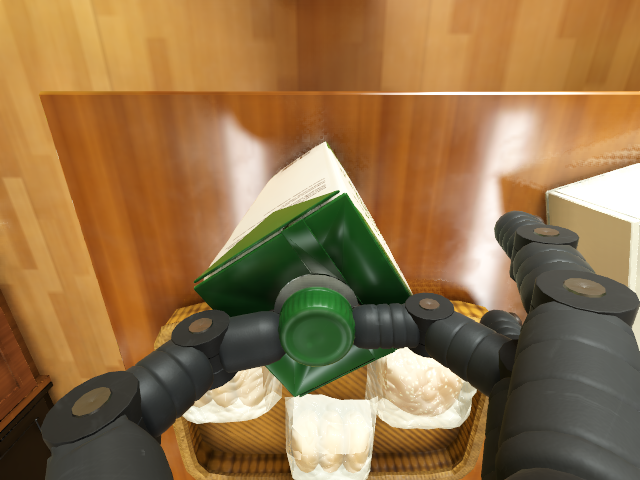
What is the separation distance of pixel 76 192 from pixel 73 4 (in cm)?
94.1

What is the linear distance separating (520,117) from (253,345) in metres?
0.331

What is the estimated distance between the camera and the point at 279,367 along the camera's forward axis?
5.04 inches

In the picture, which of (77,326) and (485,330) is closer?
(485,330)

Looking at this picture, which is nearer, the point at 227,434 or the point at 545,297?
the point at 545,297

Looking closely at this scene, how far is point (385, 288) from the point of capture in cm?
11.4

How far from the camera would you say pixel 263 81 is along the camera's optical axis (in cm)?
95.4

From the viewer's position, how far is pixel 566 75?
0.954 m

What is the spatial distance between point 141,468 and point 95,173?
0.339m

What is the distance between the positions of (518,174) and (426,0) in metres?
0.836

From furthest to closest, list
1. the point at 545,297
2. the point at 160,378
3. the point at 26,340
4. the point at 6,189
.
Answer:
the point at 26,340
the point at 6,189
the point at 160,378
the point at 545,297

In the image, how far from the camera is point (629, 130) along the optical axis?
305 mm

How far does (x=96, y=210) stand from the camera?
0.332 meters

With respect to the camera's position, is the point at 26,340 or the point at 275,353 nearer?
the point at 275,353

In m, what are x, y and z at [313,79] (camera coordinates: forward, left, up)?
(0.953, 0.020, 0.496)

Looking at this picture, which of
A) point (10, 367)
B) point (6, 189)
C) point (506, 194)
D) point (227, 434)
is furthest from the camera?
point (10, 367)

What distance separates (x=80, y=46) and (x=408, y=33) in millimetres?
972

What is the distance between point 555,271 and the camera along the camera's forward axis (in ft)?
0.243

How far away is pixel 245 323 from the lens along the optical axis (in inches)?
4.15

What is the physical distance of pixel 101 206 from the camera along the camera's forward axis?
330 mm

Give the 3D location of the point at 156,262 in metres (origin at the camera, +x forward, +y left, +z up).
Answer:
(0.356, 0.189, -0.026)

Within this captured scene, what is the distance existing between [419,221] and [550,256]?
0.263 m

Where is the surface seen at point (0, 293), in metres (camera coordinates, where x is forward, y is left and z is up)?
(1.227, 1.271, -0.213)
